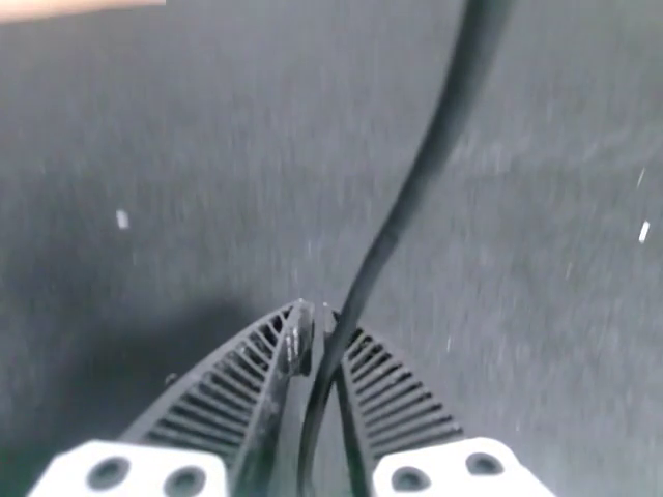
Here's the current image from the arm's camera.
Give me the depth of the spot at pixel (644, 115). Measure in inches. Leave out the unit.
9
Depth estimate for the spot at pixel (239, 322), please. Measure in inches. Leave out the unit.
7
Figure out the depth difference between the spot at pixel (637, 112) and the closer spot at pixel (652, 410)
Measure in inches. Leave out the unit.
2
